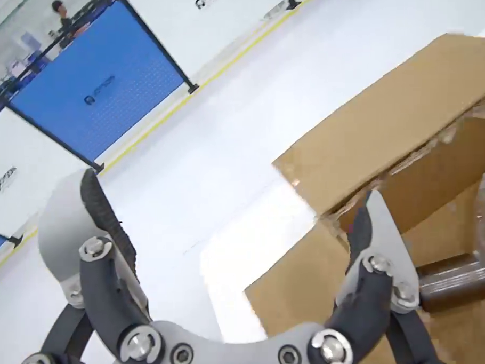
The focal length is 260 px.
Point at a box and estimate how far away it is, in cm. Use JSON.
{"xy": [421, 136], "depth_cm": 27.4}
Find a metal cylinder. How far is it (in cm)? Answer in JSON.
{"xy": [454, 281], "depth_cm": 27.6}
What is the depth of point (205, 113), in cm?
232.5
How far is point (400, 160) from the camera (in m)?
0.278
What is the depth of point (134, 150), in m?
2.668
